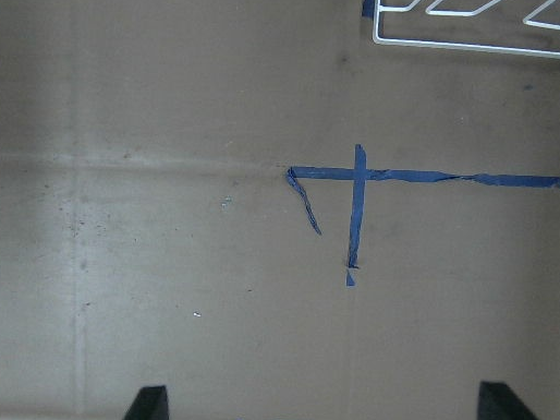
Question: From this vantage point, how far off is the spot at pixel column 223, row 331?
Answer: Approximately 47.0cm.

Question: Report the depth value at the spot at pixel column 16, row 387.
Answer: Approximately 47.4cm.

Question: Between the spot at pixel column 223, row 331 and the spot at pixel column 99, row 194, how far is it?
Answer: Approximately 16.7cm.

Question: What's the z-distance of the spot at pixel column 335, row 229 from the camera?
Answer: Approximately 46.0cm.

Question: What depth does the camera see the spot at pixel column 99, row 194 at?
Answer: Approximately 45.4cm.

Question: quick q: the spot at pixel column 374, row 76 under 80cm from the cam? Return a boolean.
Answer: True

